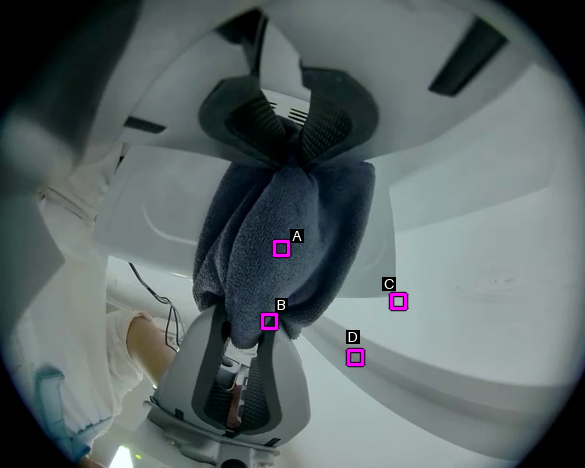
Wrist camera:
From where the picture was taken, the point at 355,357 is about 592 mm away.
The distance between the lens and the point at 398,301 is 494 mm.
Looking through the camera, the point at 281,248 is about 78 mm away.
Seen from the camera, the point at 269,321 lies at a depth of 69 mm.
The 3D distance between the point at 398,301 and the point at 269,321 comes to 687 mm.
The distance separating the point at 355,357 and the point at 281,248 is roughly 931 mm.
